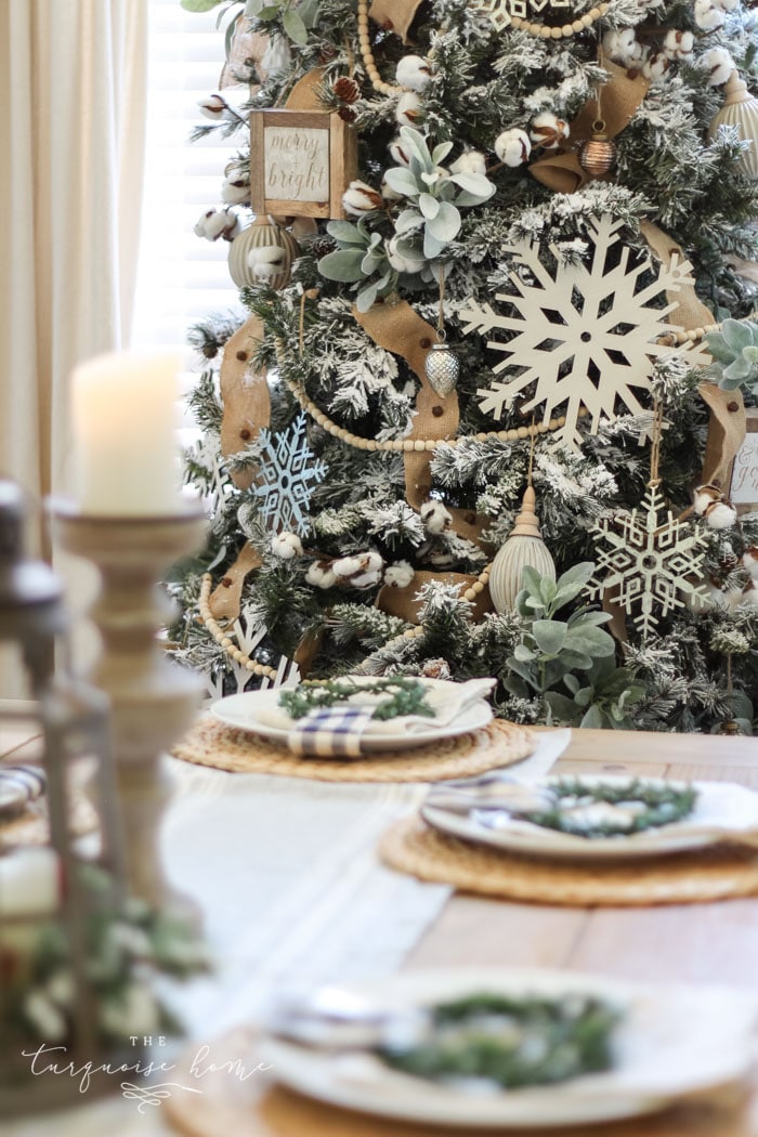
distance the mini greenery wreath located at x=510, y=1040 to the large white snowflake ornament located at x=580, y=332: 5 ft
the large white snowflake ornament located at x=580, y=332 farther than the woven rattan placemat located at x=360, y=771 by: 3 ft
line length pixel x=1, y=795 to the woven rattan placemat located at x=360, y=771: 1 ft
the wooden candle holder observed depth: 5 ft
